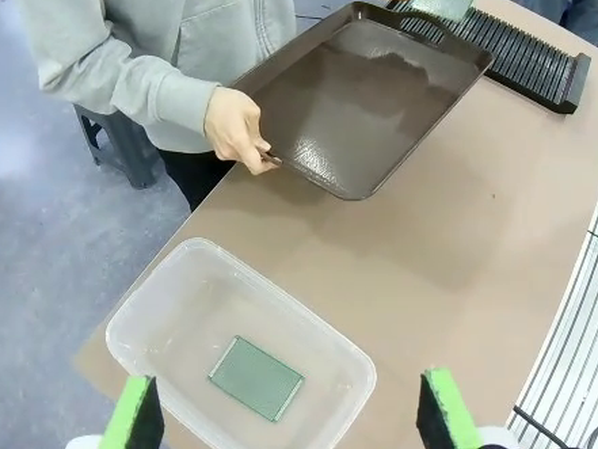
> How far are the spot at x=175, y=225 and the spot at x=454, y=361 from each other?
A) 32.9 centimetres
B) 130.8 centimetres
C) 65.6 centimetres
B
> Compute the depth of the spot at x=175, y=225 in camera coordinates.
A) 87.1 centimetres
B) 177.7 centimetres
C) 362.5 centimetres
B
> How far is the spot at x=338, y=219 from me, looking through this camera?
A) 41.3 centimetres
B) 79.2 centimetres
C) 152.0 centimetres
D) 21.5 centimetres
B
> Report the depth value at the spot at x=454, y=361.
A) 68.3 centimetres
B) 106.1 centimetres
A
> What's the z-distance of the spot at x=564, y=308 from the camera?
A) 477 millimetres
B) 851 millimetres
B
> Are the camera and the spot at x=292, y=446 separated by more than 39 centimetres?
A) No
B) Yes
B
